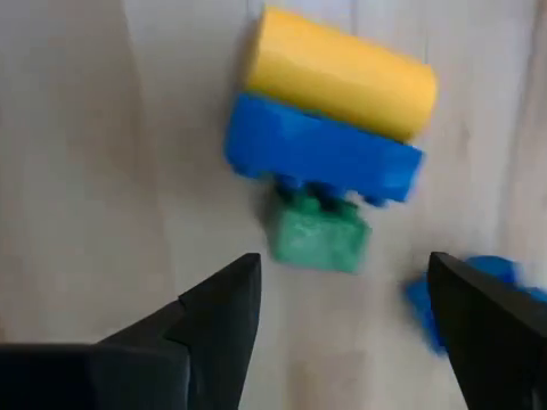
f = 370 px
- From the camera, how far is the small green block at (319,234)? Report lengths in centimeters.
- I'd estimate 14.9 centimeters.
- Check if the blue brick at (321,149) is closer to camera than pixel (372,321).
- yes
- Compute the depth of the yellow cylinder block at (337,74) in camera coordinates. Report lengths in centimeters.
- Its depth is about 11.6 centimeters.
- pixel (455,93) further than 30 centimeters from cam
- no
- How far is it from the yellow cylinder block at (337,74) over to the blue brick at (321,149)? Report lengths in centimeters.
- Around 2.4 centimeters.
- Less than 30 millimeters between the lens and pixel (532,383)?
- no
